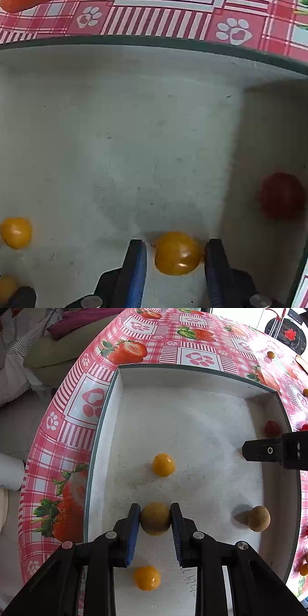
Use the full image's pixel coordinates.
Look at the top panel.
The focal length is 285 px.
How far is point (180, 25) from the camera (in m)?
0.146
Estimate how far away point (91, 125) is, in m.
0.152
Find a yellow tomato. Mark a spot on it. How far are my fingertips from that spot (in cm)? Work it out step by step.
Where the fingertips would meet: pixel (175, 255), depth ~ 12.9 cm
Yellow tomato: pixel (177, 253), depth ~ 11.6 cm
Ahead = object depth - fingertip depth = 11.6 - 12.9 = -1.3 cm
Right of the fingertips ~ 0.1 cm
Down from the fingertips ~ -0.5 cm
Straight-line distance = sqrt(ahead**2 + right**2 + down**2) = sqrt((-1.3)**2 + 0.1**2 + (-0.5)**2) = 1.4 cm
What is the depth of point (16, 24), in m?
0.177
